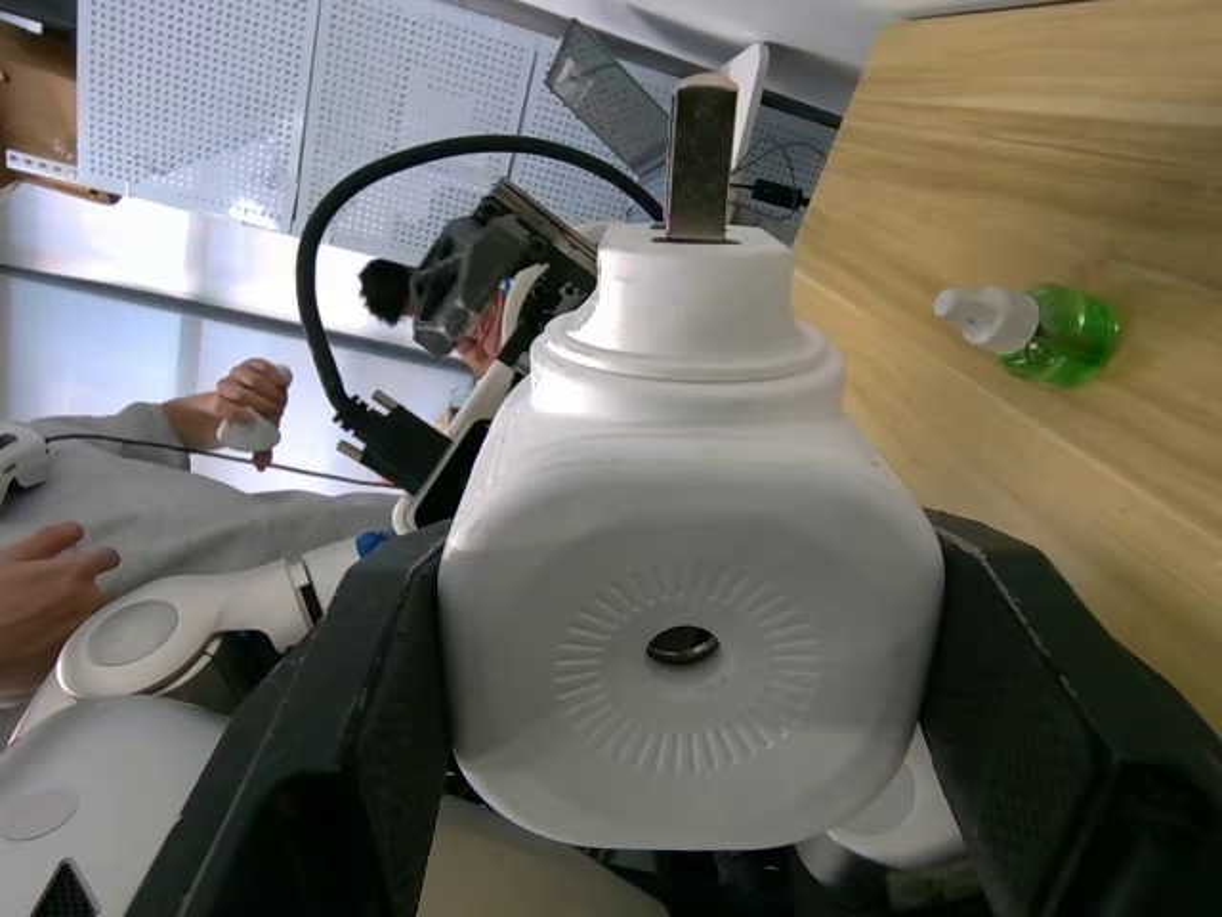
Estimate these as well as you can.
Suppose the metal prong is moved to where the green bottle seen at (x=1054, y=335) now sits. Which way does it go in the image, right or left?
right
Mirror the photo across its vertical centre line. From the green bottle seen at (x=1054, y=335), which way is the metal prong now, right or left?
right
